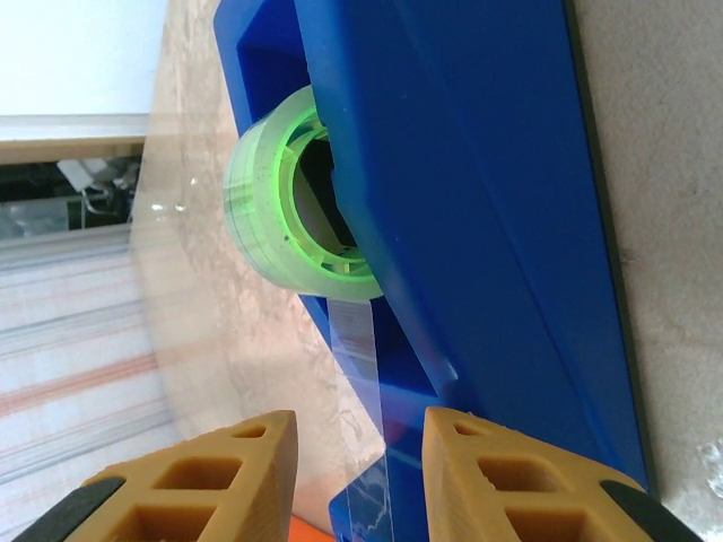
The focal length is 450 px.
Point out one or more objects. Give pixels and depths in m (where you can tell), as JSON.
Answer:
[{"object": "green roll", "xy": [282, 204], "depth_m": 0.079}, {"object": "clear tape strip", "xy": [362, 373]}, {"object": "dispenser", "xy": [486, 192], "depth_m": 0.084}]

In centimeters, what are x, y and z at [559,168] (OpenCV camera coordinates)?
(4.3, -2.1, 9.5)

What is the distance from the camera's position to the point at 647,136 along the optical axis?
0.098m

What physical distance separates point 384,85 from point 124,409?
2.964ft

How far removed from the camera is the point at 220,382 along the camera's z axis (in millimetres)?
465

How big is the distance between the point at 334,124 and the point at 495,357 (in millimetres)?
52

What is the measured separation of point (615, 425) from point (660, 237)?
0.143 feet

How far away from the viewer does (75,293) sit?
812 mm

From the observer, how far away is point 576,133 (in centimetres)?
9.9

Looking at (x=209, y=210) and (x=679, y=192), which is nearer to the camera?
(x=679, y=192)

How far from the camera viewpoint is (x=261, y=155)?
0.258 feet

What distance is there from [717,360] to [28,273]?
953mm

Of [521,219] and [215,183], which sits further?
[215,183]

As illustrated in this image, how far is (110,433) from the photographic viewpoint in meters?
0.791

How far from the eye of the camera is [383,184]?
0.074 m

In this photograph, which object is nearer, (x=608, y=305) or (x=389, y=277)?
(x=389, y=277)

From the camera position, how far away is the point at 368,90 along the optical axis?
7.2cm

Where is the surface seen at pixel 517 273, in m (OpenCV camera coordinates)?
(0.031, 0.001, 0.087)
